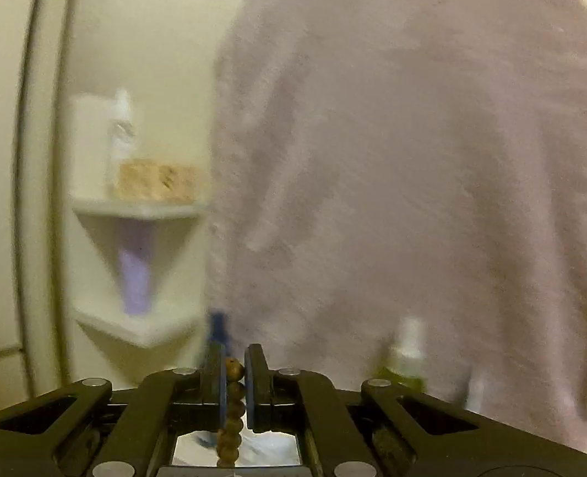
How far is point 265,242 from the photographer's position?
0.399 metres

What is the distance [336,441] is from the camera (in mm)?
64

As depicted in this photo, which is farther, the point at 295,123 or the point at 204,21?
the point at 204,21

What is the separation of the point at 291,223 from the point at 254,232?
0.040 m

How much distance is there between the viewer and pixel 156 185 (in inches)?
14.85

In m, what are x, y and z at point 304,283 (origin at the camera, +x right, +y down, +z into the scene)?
(0.010, 0.042, 0.386)

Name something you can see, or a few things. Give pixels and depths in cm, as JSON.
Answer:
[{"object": "pinkish towel", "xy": [427, 177], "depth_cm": 32.7}]

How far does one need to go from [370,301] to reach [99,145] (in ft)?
1.081

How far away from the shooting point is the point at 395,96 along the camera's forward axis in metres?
0.329

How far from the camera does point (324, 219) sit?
37.1 cm

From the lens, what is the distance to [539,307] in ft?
0.963

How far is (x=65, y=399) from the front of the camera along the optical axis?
7.1 cm

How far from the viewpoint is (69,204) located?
1.318ft

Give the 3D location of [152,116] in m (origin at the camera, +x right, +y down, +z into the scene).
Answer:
(-0.167, -0.150, 0.462)

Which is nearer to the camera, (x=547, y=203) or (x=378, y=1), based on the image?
(x=547, y=203)

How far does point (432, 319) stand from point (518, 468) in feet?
0.979

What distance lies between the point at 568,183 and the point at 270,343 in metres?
0.317

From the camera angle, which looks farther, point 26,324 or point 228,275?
point 26,324
